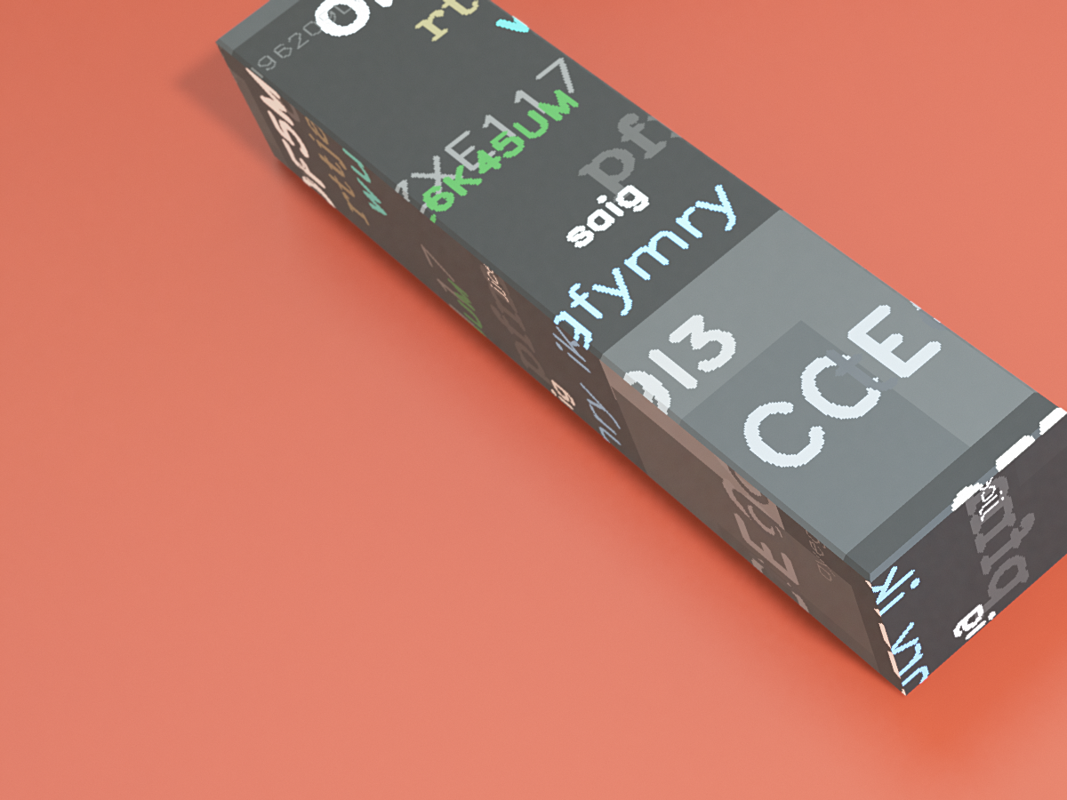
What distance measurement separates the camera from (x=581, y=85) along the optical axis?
47.2 centimetres

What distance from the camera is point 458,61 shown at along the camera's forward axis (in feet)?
1.592

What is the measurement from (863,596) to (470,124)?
127 millimetres

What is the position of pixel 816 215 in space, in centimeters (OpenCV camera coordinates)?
(5.3, -3.5, 48.5)

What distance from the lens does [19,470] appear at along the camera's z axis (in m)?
0.501

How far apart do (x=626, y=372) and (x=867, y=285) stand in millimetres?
42

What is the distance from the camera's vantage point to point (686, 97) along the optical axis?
20.20 inches

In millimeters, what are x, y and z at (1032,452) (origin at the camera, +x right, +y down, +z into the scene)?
(77, 8, 400)

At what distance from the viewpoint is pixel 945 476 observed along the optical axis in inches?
15.68

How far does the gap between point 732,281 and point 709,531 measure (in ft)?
0.148

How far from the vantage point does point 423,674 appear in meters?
0.446

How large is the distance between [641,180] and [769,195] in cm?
4.6

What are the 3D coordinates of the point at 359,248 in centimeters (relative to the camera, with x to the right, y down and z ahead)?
(-3.4, -3.0, 51.3)

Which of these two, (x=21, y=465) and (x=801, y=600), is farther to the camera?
(x=21, y=465)

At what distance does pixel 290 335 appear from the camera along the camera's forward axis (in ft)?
1.652

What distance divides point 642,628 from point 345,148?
0.357ft

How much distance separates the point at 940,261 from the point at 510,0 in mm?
124

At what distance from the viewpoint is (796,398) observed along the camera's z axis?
0.415 meters

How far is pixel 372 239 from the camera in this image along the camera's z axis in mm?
513

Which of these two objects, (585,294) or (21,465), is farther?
(21,465)

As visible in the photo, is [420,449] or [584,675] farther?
[420,449]
